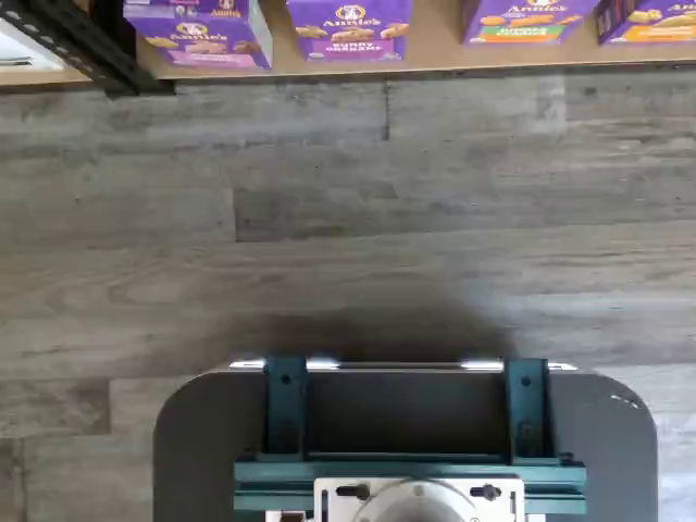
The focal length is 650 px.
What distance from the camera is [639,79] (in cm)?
98.6

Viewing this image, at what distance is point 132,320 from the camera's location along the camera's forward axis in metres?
0.998

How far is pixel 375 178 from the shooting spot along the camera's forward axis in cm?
98.9

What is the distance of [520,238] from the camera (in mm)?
982

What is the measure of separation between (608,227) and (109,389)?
0.787 meters

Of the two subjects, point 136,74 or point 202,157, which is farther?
point 202,157

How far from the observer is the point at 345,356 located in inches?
38.83

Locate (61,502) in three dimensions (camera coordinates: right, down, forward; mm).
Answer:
(-445, 346, 993)

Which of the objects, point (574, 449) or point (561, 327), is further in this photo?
point (561, 327)

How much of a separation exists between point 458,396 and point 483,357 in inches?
12.85

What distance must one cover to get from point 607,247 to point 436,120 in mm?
317

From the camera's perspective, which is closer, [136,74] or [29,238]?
[136,74]

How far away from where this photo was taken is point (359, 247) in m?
0.988

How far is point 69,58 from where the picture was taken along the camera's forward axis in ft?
2.723

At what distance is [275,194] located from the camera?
0.993 meters

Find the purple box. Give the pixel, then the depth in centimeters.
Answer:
[195,32], 76.6 centimeters

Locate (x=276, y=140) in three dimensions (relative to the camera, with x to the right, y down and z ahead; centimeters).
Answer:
(-12.2, -20.0, 99.4)

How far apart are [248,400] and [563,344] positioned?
1.716 feet
